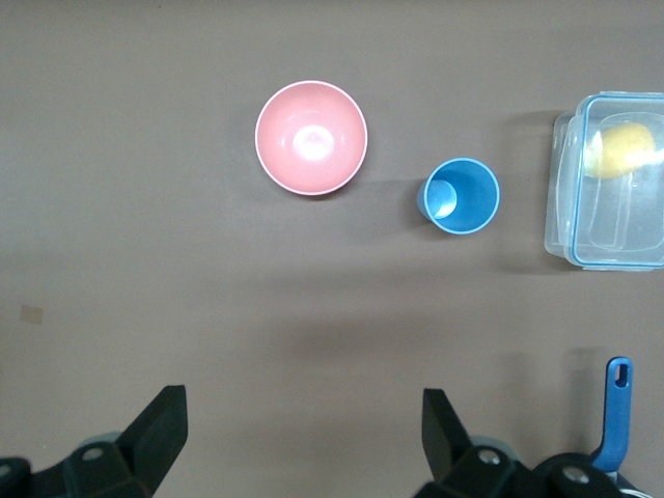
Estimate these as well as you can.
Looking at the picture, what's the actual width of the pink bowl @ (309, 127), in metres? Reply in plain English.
For the pink bowl @ (309, 127), the width is 0.134 m.

